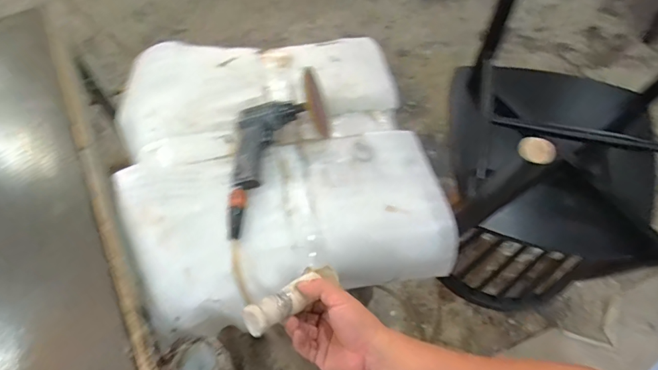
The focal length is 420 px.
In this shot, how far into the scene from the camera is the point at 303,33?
1.726 meters

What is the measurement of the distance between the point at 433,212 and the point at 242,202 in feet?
0.970

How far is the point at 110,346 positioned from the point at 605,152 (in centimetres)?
88.2

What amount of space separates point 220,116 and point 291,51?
8.59 inches

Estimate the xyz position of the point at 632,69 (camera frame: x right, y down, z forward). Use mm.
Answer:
(1335, -509, 1840)

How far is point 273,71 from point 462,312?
0.909 meters

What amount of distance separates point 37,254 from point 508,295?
1.069 metres

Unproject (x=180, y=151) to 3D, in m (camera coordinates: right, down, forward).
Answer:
(-0.249, -0.056, 0.701)

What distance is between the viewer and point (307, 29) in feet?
5.609

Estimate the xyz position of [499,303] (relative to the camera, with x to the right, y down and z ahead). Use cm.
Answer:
(45.3, 31.6, 111.0)

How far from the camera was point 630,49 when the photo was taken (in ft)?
6.066

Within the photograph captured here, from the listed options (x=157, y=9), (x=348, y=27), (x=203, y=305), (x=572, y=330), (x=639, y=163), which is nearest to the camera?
(x=203, y=305)

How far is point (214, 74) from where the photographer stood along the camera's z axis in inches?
30.36

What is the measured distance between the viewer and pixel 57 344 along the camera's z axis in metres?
0.564

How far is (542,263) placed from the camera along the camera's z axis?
103.1cm

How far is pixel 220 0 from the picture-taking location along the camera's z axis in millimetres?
1647

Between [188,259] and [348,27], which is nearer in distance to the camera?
[188,259]

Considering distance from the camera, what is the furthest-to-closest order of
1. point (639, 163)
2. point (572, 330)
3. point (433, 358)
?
point (572, 330) → point (639, 163) → point (433, 358)

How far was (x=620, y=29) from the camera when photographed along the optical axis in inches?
72.13

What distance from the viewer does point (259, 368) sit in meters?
1.195

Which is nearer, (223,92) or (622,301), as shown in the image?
(223,92)

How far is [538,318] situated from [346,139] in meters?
0.964
